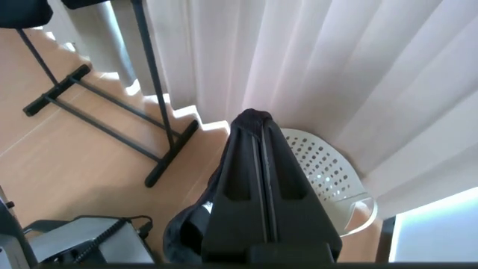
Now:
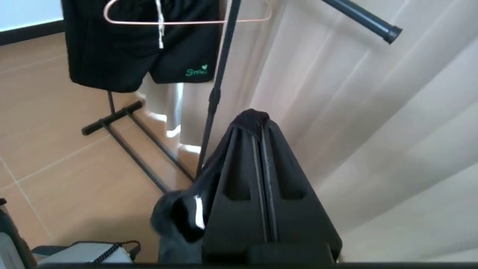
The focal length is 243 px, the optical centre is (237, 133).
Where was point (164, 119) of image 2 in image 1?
[117, 77]
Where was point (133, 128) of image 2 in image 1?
[86, 94]
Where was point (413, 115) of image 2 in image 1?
out of view
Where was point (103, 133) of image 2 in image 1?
[52, 108]
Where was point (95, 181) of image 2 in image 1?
[57, 159]
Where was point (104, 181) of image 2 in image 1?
[68, 157]
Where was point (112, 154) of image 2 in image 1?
[69, 127]
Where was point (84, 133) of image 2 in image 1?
[28, 113]
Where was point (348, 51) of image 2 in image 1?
out of view
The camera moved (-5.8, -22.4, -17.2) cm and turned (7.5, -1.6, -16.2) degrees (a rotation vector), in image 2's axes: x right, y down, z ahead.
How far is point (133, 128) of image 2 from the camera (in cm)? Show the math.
Same point in image 1: (86, 94)
Lens distortion: small
Corrected for the turn = (86, 94) rotated by (-7.5, 1.6, 16.2) degrees = (110, 88)
Disparity in y = 88 − 128 = -40 px
Pixels from centre = 88 − 133 = -45 px
Depth = (focal length × move down − pixels from centre × move ahead) ÷ disparity = (243 × (-22.4) − (-45) × (-17.2)) ÷ (-40) = (-5443.2 − 774) ÷ (-40) = -6217.2 ÷ (-40) = 155.4 cm
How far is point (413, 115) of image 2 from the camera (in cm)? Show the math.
Same point in image 1: out of view, so can't triangulate
Depth ≈ 55.9 cm
